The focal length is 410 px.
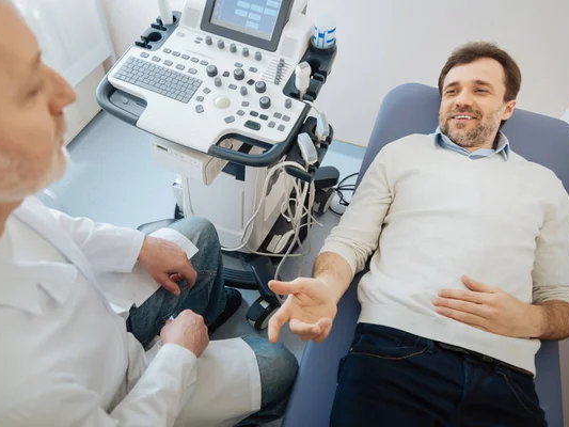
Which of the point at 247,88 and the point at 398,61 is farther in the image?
the point at 398,61

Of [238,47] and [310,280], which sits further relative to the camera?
[238,47]

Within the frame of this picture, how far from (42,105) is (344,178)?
5.38 feet

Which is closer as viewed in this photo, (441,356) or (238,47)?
(441,356)

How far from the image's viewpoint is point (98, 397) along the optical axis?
0.77 metres

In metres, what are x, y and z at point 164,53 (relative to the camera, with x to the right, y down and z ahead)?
(-0.38, -0.51, 1.30)

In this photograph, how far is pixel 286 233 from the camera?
177cm

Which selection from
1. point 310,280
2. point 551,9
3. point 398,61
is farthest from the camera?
point 398,61

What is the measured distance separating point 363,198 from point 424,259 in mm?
267

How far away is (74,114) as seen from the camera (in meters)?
2.16

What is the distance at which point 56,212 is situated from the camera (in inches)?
39.9

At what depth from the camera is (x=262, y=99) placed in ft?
3.91

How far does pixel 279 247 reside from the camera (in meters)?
1.76

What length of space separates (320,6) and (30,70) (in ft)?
4.93

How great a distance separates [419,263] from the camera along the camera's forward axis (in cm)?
111

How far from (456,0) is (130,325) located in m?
1.67

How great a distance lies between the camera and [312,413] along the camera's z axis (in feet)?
3.44

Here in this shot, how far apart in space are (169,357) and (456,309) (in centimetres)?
69

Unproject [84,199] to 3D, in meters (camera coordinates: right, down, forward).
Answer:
(-0.98, -0.07, 2.00)

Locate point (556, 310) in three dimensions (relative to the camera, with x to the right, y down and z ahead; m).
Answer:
(0.70, 0.25, 1.09)

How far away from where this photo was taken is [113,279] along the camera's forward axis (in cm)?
109

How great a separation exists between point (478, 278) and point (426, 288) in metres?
0.14

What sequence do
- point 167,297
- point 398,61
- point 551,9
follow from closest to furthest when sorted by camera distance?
point 167,297 < point 551,9 < point 398,61
